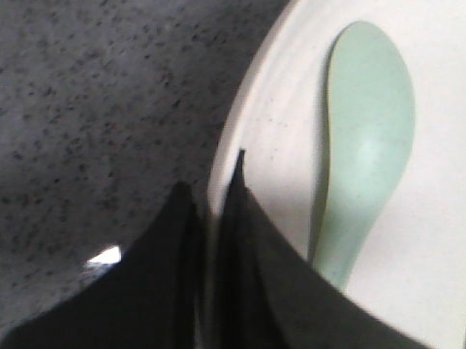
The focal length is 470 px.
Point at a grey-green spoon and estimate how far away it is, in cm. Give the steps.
Location: (369, 84)
Opposite edges: (357, 256), (377, 27)
Apparent size = √((377 - 357)² + (256 - 27)²) = 230 px
Real size ≈ 8.2 cm
Depth = focal length × real size / apparent size = 470 × 8.2 / 230 = 16.8 cm
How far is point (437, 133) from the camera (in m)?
0.19
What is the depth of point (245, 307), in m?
0.07
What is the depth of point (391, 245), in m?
0.18
